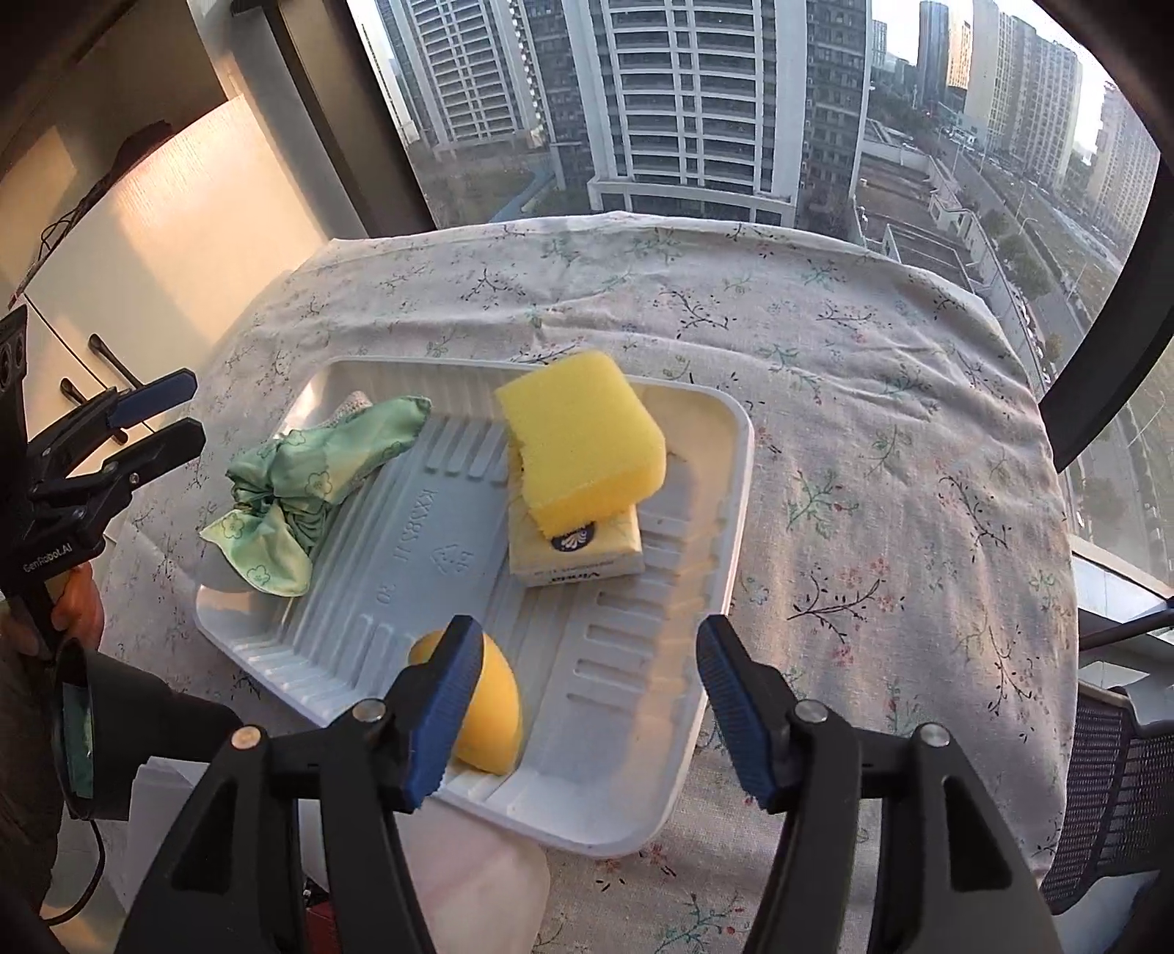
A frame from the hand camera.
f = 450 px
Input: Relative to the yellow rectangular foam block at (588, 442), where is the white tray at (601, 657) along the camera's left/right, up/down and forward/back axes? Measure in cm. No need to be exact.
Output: 1 cm right / 9 cm down / 1 cm forward.
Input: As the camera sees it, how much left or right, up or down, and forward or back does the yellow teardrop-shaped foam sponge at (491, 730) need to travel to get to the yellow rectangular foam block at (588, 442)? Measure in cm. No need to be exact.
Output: 3 cm right / 10 cm up / 2 cm forward.
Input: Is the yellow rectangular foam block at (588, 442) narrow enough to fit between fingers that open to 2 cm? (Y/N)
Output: N.
